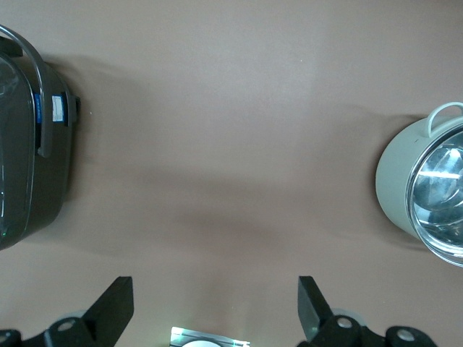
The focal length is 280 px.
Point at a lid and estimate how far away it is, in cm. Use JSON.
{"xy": [17, 101], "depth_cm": 42.9}
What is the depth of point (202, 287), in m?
0.656
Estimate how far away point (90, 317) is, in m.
0.114
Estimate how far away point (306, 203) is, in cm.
60.6
